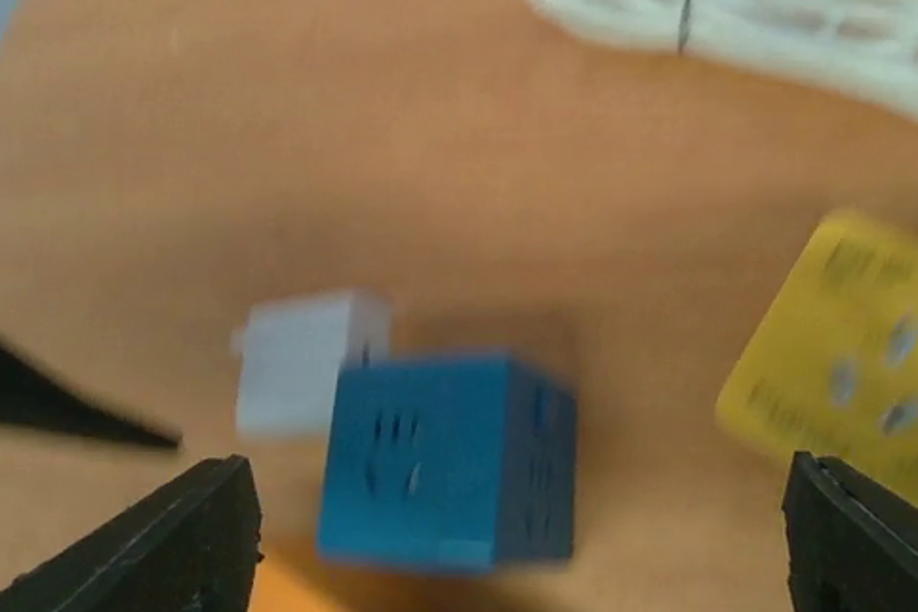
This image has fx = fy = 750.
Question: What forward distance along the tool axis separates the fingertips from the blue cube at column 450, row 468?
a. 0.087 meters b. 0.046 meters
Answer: a. 0.087 meters

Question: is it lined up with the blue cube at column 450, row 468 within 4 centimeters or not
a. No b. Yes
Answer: a. No

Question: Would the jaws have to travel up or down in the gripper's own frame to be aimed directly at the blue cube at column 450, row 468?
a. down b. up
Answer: a. down

